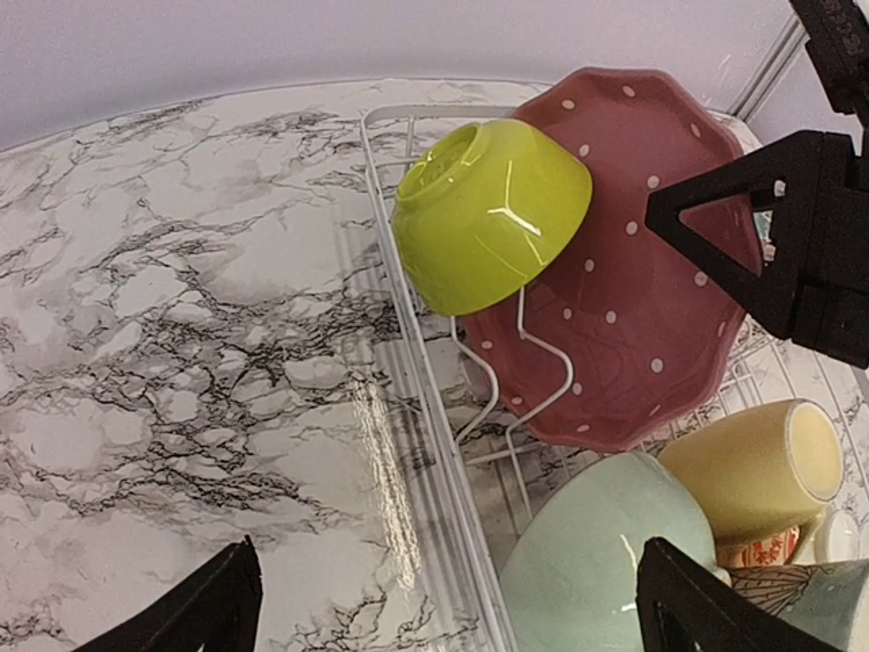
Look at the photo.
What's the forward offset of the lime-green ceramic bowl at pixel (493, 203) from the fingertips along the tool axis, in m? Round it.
Around 0.14 m
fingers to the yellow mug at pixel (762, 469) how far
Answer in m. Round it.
Around 0.18 m
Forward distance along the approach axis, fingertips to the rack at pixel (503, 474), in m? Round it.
Around 0.15 m
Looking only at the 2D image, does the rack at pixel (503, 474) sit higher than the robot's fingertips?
Yes
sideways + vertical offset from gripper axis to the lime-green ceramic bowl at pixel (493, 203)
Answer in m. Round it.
Right: 0.02 m, up: 0.06 m
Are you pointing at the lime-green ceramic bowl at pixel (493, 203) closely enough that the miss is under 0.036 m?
No
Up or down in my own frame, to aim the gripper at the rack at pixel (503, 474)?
Down
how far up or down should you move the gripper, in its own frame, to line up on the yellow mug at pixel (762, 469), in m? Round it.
Down: 0.05 m
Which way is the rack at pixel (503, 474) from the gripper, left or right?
Right
